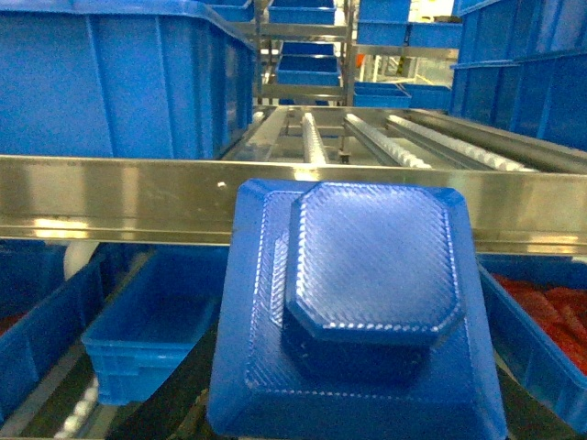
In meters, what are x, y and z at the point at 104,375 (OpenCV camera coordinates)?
(-0.385, 0.285, 0.719)

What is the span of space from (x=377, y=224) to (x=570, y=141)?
0.773 meters

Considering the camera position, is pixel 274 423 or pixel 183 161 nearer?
pixel 274 423

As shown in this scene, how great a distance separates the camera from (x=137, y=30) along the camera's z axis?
34.7 cm

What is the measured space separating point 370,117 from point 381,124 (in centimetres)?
4.5

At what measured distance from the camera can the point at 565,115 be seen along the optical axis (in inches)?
26.31

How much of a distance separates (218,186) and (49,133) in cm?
19.8

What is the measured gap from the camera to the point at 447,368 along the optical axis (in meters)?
0.060

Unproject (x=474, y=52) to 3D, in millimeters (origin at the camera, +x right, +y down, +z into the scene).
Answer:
(498, -512, 1063)

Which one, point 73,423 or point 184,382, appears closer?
point 184,382

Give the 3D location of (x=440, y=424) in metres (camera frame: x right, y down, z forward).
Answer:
(0.022, 0.031, 0.059)

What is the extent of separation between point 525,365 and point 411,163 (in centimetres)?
58.8

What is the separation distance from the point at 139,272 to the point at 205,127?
25.70 inches

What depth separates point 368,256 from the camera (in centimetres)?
6.2

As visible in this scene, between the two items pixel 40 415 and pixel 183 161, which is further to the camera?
pixel 40 415

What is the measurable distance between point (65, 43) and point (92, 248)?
2.511 feet

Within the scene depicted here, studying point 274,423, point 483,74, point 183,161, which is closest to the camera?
point 274,423

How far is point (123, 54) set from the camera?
35.5 centimetres

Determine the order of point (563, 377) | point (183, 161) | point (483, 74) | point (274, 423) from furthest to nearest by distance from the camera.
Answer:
point (483, 74) > point (563, 377) > point (183, 161) > point (274, 423)

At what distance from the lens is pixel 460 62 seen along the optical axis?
1093 millimetres

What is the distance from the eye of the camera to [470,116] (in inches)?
42.97

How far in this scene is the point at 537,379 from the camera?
31.07 inches

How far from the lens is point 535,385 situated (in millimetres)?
796
